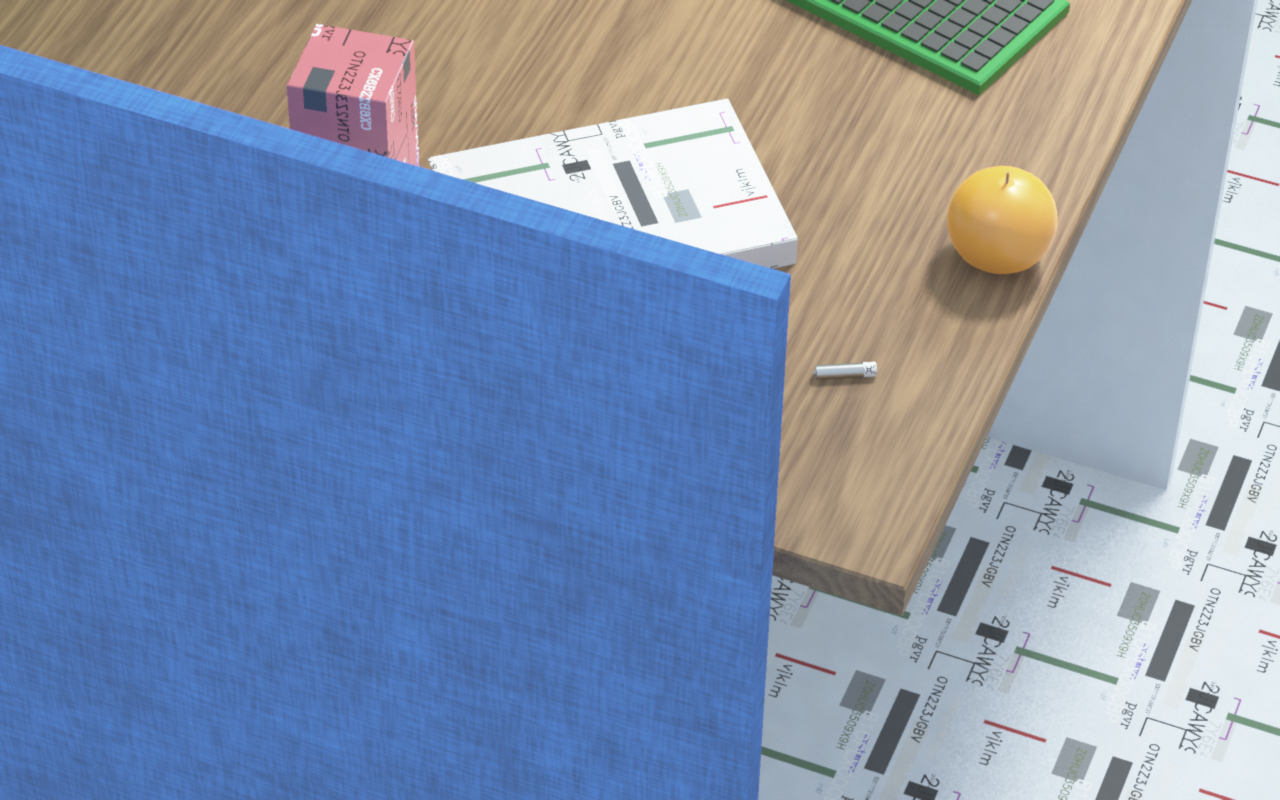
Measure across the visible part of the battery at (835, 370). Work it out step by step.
Actual span ~ 4.6 cm
Edge pixels: (813, 372), (876, 369)
Apparent span = sqrt((876 - 813)**2 + (372 - 369)**2) = 63 px
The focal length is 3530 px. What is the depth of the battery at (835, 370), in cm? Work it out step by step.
Distance from the camera = focal length * actual span / apparent span = 3530 * 4.6 / 63 = 257.7 cm
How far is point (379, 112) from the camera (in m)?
2.449
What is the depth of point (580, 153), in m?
2.675
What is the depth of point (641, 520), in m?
1.915
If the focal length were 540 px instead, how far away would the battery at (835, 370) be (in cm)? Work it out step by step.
Distance from the camera = focal length * actual span / apparent span = 540 * 4.6 / 63 = 39.4 cm
